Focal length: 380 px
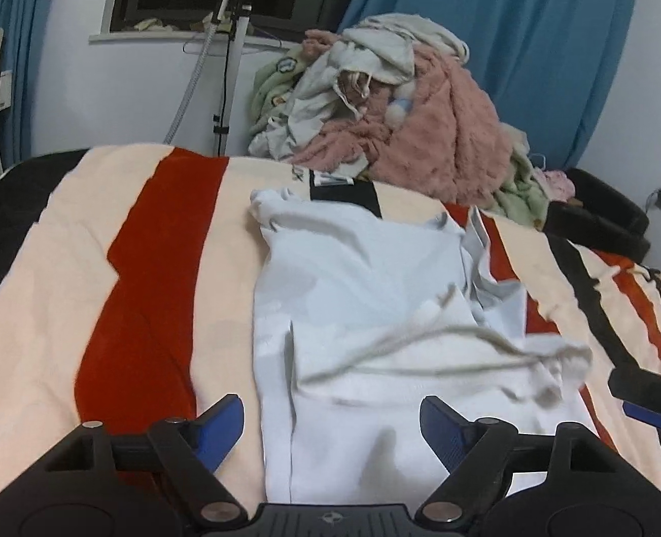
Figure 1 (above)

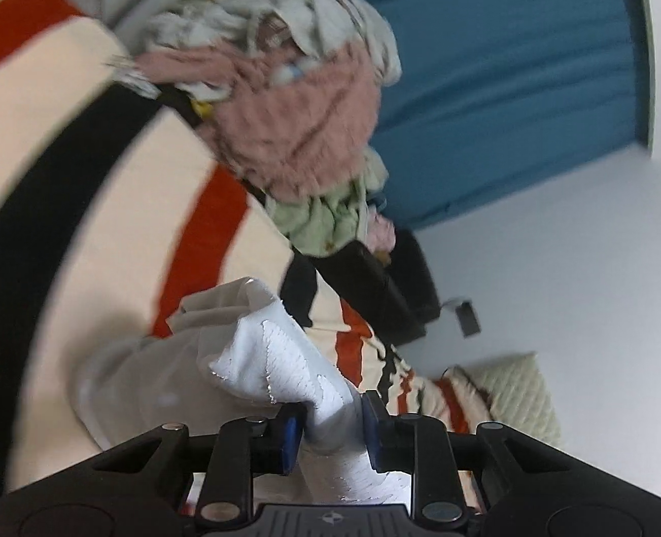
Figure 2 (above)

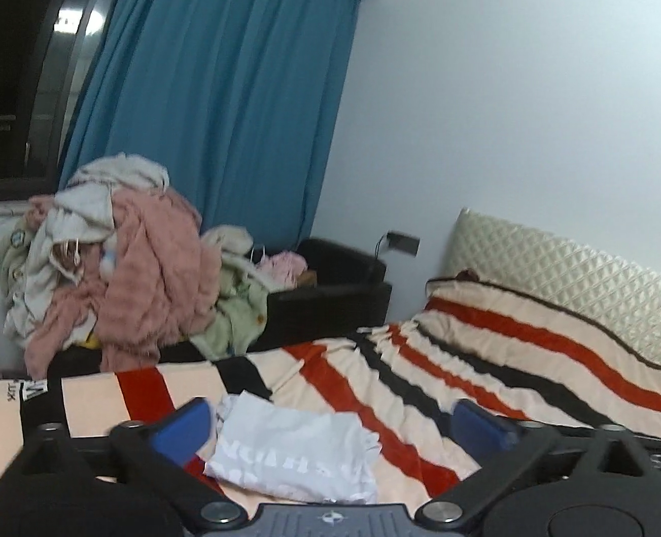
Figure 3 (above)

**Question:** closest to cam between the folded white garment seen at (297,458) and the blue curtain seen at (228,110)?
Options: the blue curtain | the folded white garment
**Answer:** the folded white garment

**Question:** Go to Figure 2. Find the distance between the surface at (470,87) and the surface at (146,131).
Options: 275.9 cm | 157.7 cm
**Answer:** 157.7 cm

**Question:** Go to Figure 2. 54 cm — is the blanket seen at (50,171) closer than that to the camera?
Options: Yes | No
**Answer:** Yes

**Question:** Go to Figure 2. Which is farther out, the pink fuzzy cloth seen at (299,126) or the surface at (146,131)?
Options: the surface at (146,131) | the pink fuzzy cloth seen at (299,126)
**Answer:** the pink fuzzy cloth seen at (299,126)

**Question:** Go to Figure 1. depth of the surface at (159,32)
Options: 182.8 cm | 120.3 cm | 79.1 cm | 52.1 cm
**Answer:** 120.3 cm

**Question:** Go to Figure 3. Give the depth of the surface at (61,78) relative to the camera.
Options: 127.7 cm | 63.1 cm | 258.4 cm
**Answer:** 127.7 cm

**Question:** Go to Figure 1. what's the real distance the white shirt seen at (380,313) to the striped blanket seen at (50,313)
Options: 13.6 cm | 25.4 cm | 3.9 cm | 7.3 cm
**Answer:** 25.4 cm

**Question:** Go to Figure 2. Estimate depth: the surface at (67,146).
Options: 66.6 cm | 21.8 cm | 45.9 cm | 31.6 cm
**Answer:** 31.6 cm

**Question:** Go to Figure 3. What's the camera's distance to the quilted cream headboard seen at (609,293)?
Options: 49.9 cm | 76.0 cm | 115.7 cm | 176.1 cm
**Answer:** 115.7 cm

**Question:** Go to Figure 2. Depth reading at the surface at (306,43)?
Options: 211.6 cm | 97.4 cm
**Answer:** 97.4 cm

